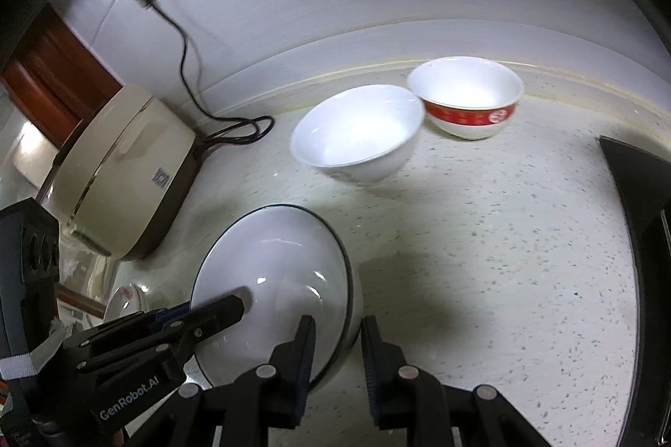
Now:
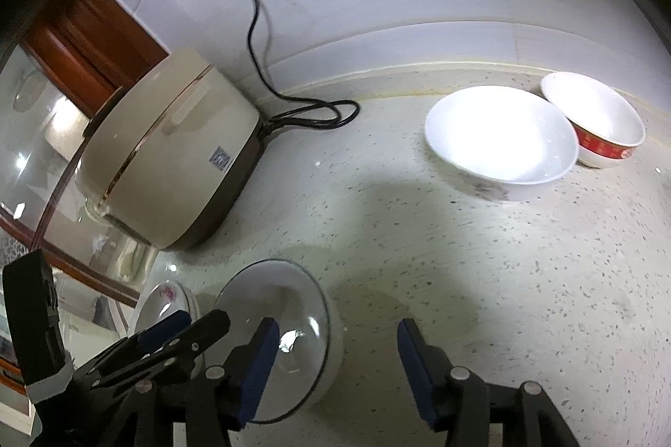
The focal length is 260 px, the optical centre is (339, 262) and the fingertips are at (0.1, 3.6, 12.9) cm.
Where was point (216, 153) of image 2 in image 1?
[157, 174]
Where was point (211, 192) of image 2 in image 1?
[155, 207]
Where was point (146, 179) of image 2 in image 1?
[104, 200]
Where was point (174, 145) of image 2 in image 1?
[124, 169]
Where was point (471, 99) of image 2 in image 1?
[335, 104]
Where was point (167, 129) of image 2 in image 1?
[117, 157]
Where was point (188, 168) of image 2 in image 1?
[136, 188]
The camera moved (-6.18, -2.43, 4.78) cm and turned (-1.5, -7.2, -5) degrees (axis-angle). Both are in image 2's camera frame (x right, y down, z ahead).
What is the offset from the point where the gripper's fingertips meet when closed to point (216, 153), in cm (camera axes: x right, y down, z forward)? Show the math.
Match in image 1: (157, 174)
Lens distortion: too large to triangulate
Depth by eye ≈ 26.4 cm
Right of the camera ≈ -14.7 cm
Down from the camera ≈ -13.1 cm
From the fingertips = (right, down, depth) - fingertips = (-14.7, -13.1, 26.4) - (0.1, 3.6, 12.9) = (-14.8, -16.7, 13.5) cm
Is that point where the fingertips would close? no
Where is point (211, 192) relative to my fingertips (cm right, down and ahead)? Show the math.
Match in image 1: (155, 207)
Lens distortion: too large to triangulate
Depth by eye ≈ 27.3 cm
Right of the camera ≈ -15.2 cm
Down from the camera ≈ -8.4 cm
From the fingertips = (right, down, depth) - fingertips = (-15.2, -8.4, 27.3) - (0.1, 3.6, 12.9) = (-15.3, -12.0, 14.4) cm
Is that point where the fingertips would close? no
